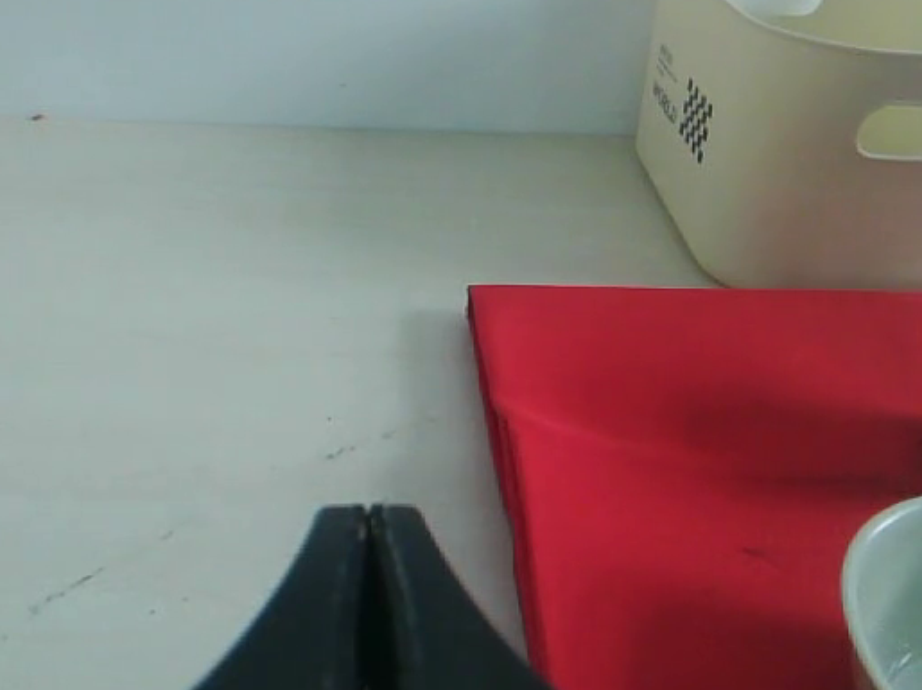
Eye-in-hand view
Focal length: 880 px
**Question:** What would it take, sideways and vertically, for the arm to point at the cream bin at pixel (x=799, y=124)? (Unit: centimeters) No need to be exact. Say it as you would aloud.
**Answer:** right twenty-one centimetres, up two centimetres

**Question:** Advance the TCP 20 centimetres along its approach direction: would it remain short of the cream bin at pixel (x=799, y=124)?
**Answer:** yes

